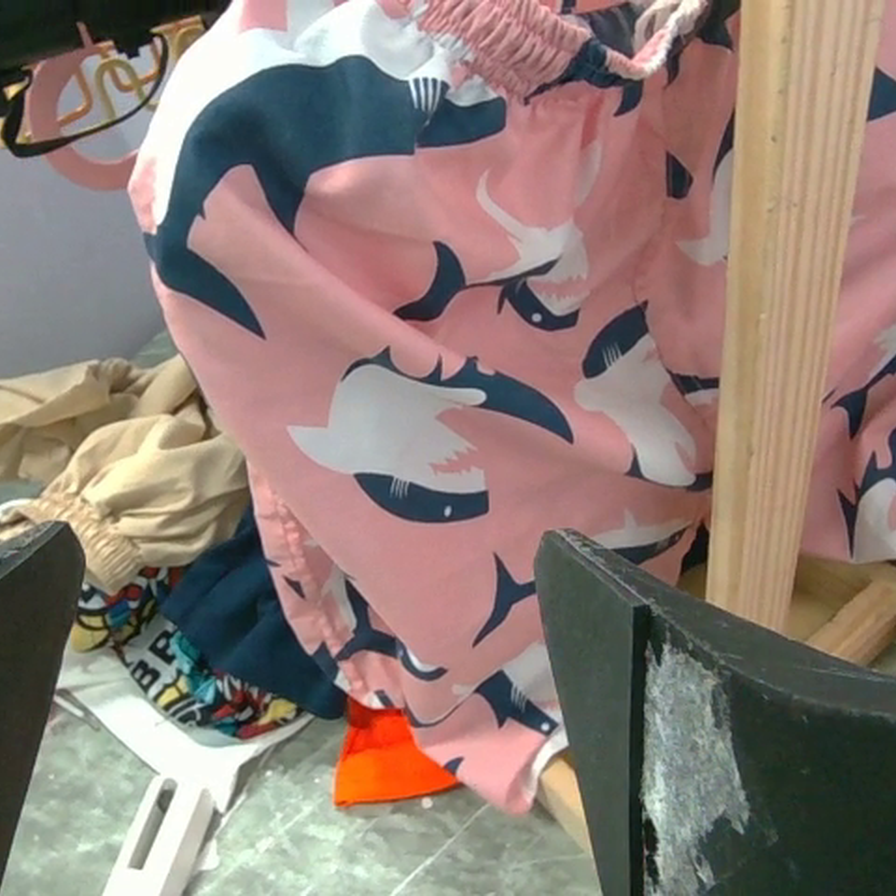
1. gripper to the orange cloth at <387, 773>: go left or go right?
Right
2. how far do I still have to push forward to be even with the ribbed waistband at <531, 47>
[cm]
About 16.4 cm
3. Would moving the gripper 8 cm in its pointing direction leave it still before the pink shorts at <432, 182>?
Yep
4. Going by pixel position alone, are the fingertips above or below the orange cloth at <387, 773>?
Above
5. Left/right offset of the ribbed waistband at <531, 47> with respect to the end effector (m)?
Right by 0.062 m
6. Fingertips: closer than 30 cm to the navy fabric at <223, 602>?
Nope
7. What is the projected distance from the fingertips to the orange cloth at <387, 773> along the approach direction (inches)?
About 3.4 in
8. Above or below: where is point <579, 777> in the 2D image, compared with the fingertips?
Below
